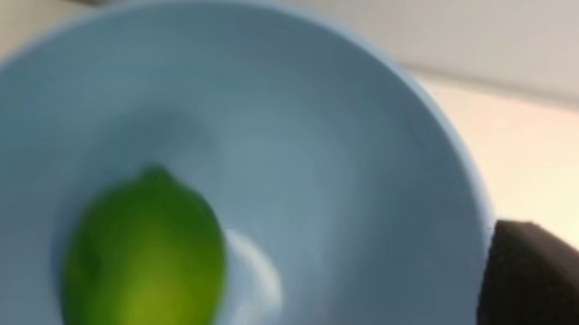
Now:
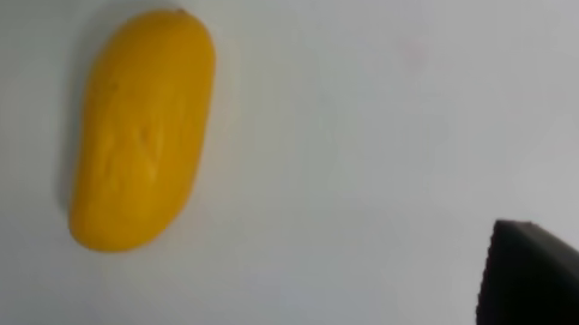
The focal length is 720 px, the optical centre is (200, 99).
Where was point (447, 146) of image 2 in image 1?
out of view
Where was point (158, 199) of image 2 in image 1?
out of view
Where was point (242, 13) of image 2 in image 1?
out of view
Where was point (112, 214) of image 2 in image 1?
out of view
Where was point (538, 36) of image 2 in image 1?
out of view
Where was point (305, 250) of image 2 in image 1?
out of view
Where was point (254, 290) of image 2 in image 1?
out of view
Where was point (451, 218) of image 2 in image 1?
out of view
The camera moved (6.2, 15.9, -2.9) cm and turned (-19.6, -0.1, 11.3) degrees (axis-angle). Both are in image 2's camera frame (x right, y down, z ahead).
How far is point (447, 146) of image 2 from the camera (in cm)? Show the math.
In image 1: out of view, so can't triangulate
Depth ~ 31.7 cm
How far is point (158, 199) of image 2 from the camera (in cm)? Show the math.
In image 1: out of view, so can't triangulate
Depth ~ 28.9 cm
